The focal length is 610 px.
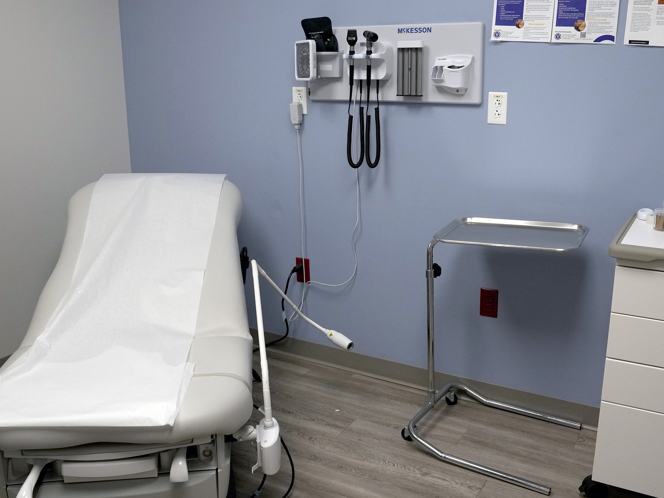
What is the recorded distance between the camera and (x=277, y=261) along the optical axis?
9.11ft

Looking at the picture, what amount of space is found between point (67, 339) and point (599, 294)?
66.9 inches

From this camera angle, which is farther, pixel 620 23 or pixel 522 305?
pixel 522 305

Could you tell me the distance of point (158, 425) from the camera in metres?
1.48

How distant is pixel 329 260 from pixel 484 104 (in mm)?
927

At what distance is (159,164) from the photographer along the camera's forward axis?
3012 mm

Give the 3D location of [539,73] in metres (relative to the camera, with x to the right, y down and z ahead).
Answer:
(0.69, -0.58, 1.99)

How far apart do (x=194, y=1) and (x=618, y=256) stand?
208 cm

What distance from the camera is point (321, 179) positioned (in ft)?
8.37

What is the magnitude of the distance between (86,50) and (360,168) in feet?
4.59

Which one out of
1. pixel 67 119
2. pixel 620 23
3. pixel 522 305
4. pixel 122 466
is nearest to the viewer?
pixel 122 466

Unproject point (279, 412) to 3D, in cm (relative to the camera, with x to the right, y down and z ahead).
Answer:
(-20, 62, 234)

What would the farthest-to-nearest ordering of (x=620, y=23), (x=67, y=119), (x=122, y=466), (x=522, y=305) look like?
(x=67, y=119), (x=522, y=305), (x=620, y=23), (x=122, y=466)

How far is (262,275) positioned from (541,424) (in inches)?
45.1

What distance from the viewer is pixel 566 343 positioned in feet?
6.98

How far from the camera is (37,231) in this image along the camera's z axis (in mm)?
2710

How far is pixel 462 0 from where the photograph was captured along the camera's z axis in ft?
6.78

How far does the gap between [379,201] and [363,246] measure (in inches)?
8.1

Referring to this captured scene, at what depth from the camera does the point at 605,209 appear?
197 cm

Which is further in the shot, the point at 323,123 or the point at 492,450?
the point at 323,123

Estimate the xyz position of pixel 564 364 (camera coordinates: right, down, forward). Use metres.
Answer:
(0.83, 0.41, 2.15)

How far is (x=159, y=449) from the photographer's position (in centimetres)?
154

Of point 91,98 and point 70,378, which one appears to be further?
point 91,98
